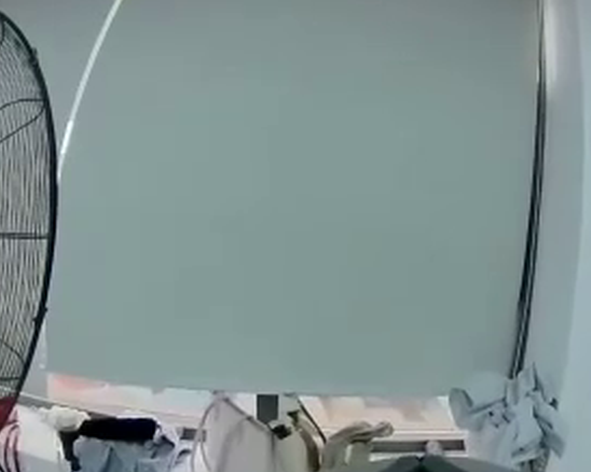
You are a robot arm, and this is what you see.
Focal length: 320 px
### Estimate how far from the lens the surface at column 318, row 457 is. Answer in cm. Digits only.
80

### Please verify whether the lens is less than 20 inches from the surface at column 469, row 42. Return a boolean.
False

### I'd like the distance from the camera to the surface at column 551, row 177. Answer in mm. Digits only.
935

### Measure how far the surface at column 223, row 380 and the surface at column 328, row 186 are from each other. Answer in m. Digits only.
0.71

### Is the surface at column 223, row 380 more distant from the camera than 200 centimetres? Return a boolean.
False

